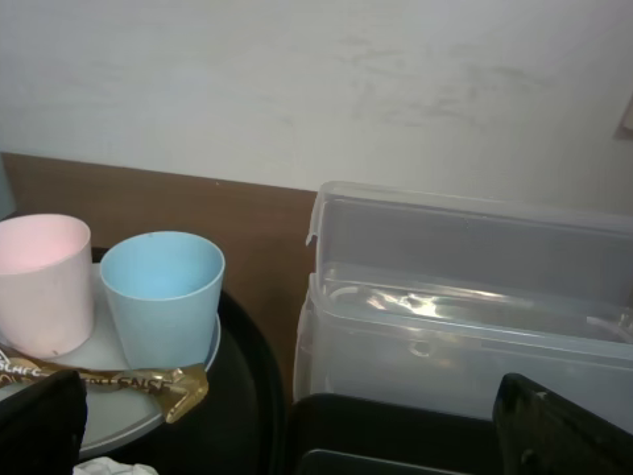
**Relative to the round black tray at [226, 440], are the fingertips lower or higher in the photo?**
higher

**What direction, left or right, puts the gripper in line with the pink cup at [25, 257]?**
left

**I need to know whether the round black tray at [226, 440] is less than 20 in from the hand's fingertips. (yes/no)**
yes

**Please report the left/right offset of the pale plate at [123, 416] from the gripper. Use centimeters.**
10.6 cm left

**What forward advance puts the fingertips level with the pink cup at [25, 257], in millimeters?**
200 mm

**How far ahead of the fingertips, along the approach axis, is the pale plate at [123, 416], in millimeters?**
128 mm

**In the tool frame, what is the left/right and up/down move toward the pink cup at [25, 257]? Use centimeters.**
19.1 cm left and 7.1 cm down

